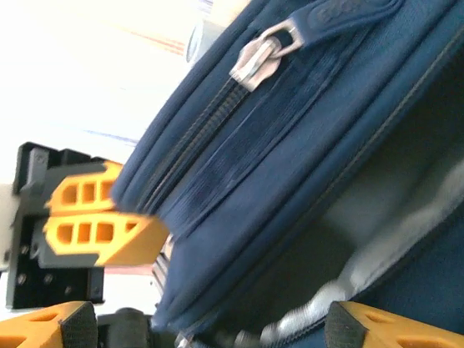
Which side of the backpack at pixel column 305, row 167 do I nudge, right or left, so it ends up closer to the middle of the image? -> right
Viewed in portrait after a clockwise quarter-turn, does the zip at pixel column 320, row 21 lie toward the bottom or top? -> bottom
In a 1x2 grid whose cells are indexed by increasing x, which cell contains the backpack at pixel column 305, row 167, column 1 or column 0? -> column 1
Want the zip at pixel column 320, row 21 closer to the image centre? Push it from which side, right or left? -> right
